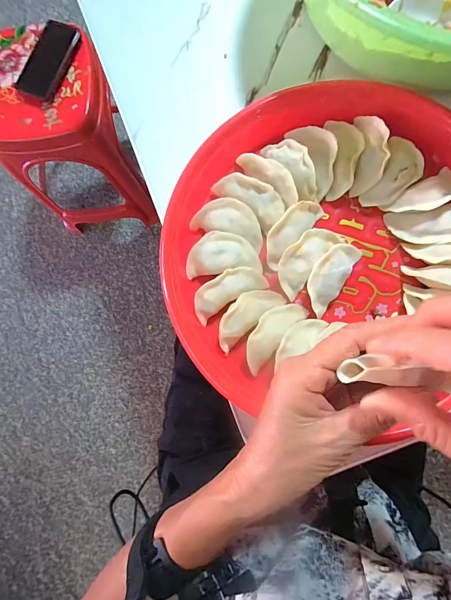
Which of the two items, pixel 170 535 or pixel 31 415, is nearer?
pixel 170 535

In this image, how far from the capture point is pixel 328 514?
298 millimetres

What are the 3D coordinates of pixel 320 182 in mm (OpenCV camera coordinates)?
(91, -113, 301)

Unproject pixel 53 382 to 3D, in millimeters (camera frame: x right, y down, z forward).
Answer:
(-544, 261, 986)

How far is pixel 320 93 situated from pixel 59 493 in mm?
1178

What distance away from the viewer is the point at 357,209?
310 mm

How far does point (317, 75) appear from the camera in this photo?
1.062 ft

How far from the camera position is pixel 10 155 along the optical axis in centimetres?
66.9

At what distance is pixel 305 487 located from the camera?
18.2 centimetres

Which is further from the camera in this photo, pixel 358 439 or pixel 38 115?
pixel 38 115

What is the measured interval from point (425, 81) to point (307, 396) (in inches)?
13.10

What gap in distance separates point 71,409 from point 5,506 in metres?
0.344

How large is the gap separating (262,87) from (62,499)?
115.8cm

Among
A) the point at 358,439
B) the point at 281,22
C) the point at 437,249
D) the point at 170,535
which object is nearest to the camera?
the point at 358,439

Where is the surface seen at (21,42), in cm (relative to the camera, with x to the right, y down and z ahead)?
(-41.0, -51.8, 62.7)

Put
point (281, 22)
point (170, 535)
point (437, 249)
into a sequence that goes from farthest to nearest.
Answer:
point (281, 22) → point (437, 249) → point (170, 535)

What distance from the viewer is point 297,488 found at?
18.2 centimetres

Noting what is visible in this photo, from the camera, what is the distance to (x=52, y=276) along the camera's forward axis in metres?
1.020

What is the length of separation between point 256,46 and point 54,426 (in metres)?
1.076

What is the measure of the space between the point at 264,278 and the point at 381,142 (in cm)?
16.4

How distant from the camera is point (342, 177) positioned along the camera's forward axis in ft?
0.975

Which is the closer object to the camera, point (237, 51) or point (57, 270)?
point (237, 51)

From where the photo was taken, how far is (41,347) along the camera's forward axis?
39.07 inches
